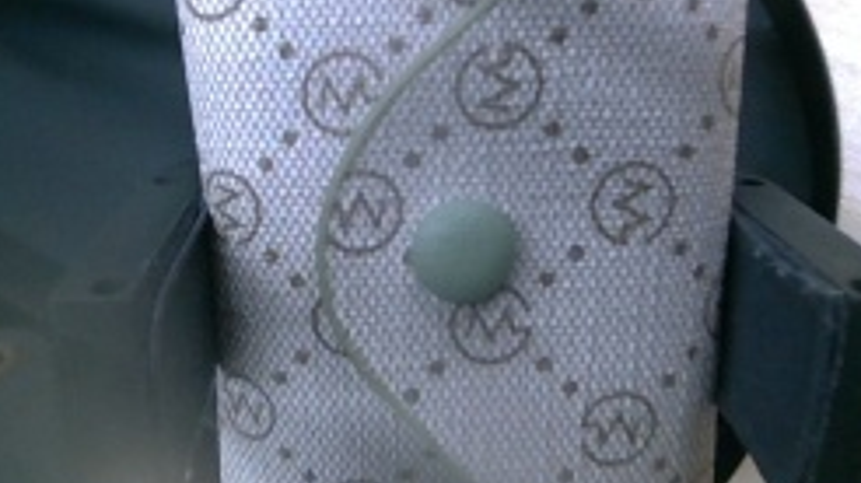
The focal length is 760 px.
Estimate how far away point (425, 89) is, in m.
0.072
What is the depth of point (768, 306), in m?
0.076
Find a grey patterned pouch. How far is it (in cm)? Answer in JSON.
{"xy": [463, 218], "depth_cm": 7.4}
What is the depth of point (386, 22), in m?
0.072
